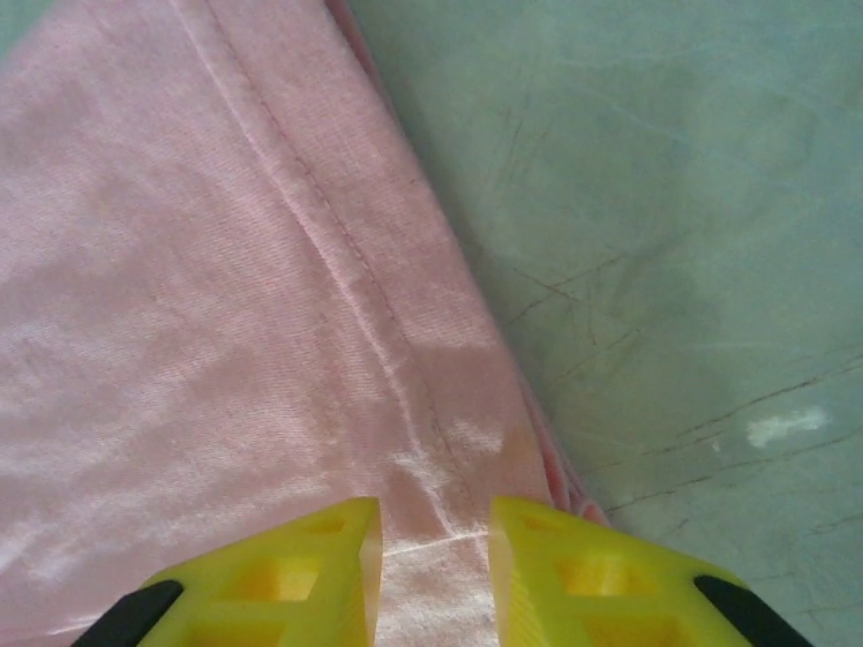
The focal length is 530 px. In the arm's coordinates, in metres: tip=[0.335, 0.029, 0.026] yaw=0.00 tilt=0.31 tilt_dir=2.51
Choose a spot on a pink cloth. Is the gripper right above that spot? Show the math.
Pink cloth: pixel (250, 340)
Going straight down, the gripper lands at: (446, 493)
Error right in the image ≈ -0.040 m
Error up in the image ≈ 0.028 m
Image right, in the arm's axes = (cos(yaw), sin(yaw)) = (cos(0.00), sin(0.00)) = (1.000, 0.000)
Image up, in the arm's axes = (-sin(yaw), cos(yaw)) = (0.000, 1.000)
Move = error right × image right + error up × image up = -0.040 × (1.000, 0.000) + 0.028 × (0.000, 1.000) = (-0.040, 0.028) m
New position = tip + move = (0.335, 0.029) + (-0.040, 0.028) = (0.295, 0.057) m
Length of the move = √((-0.040)² + 0.028²) = 0.049 m
Lined up (within 0.02 m)? 0.049 ≥ 0.02, so no
